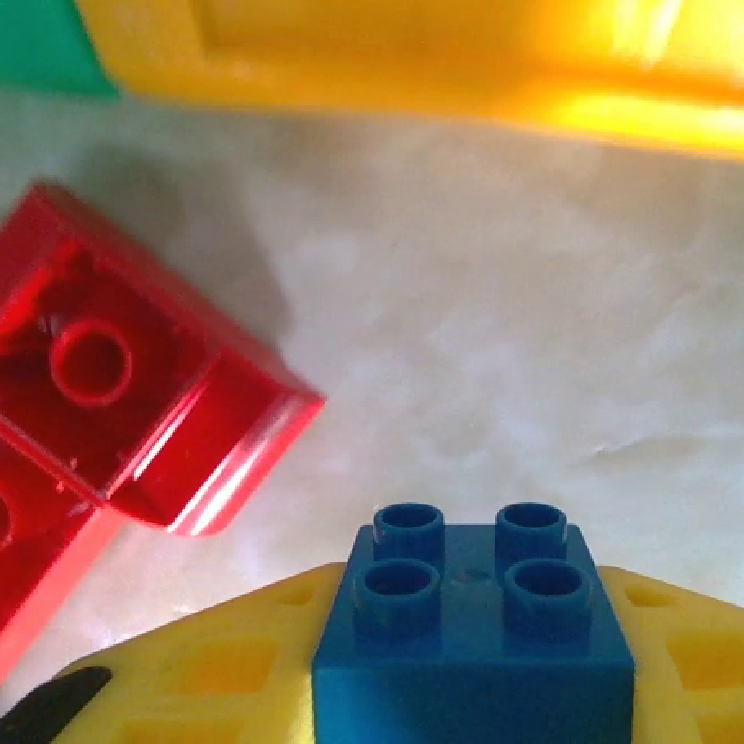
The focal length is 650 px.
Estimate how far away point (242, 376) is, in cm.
10.2
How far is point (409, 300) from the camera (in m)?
0.122
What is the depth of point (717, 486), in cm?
12.4
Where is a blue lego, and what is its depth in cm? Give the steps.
Pixel: (468, 633)
Endpoints: (327, 623), (617, 623)
Apparent span = 617 - 327 = 290 px
Real span ≈ 3.2 cm
Distance from the camera = focal length × real span / apparent span = 650 × 3.2 / 290 = 7.2 cm
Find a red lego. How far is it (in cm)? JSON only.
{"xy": [120, 383], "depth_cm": 10.1}
